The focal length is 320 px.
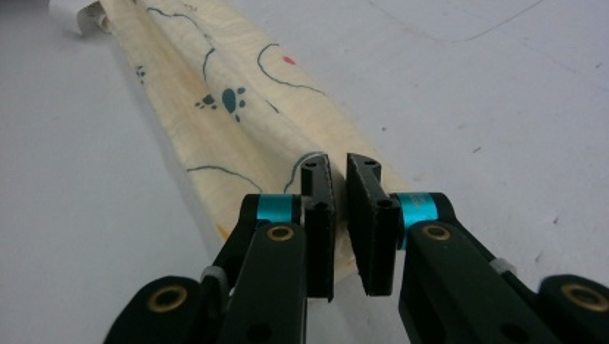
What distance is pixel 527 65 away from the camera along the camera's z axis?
0.17 m

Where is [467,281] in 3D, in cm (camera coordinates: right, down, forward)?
(2.8, 1.9, 5.5)

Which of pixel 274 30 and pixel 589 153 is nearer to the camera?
pixel 589 153

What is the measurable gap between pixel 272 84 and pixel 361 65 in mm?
56

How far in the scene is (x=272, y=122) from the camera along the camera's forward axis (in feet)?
0.46

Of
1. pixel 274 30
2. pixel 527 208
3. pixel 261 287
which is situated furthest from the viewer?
pixel 274 30

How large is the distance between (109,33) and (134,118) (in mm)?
101

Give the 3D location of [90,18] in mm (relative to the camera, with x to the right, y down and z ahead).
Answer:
(-163, -117, 241)

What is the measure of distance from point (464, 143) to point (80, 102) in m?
0.23

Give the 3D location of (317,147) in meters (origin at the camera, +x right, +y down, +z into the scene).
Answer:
(0.005, -0.010, 0.125)

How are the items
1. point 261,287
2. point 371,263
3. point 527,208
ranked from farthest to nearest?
point 527,208 > point 371,263 > point 261,287

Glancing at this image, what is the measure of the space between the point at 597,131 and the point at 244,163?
16.4cm

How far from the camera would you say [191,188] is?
0.518ft

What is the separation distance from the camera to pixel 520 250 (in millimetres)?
124

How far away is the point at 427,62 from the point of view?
0.601 ft

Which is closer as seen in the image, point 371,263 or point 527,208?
point 371,263

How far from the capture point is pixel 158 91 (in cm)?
18.9

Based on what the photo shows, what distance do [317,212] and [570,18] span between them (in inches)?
8.50

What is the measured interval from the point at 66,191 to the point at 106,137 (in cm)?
3.7

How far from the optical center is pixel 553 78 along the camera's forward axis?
0.17 metres

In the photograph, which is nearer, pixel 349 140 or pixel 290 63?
pixel 349 140

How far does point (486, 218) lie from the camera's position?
0.435 feet

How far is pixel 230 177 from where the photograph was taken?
147mm
